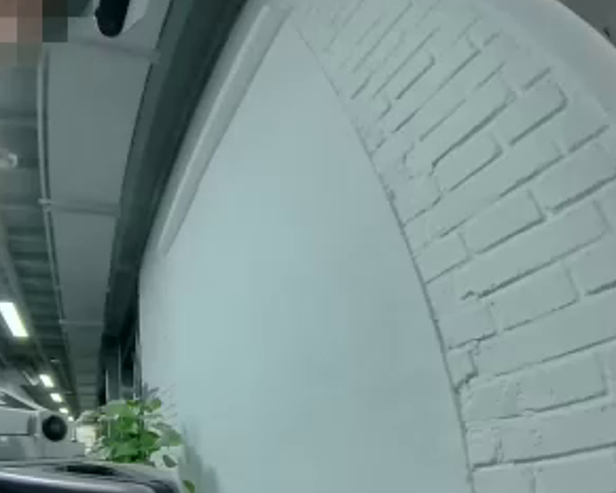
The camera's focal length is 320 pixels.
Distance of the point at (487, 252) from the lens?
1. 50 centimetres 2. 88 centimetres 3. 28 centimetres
1
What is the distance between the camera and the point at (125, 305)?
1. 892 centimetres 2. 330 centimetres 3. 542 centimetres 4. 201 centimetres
2
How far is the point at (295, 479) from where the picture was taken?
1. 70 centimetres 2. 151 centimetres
1
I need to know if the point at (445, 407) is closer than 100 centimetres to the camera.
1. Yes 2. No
1
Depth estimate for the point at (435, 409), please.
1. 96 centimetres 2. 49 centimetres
2
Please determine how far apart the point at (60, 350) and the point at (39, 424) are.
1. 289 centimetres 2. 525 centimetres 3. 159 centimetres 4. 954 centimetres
2
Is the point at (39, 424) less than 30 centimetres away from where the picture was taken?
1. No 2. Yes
2
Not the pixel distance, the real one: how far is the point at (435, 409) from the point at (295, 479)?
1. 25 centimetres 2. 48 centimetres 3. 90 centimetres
2
